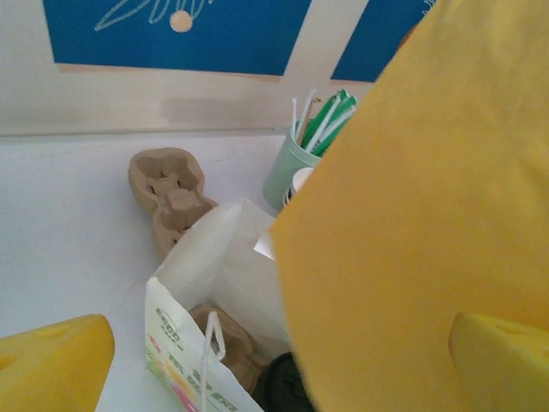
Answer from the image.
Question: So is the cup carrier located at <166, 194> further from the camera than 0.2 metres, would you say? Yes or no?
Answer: Yes

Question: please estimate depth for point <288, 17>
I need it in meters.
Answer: 0.617

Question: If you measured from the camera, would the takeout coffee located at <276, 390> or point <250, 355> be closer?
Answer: takeout coffee located at <276, 390>

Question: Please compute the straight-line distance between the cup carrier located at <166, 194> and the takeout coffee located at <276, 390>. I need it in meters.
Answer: 0.346

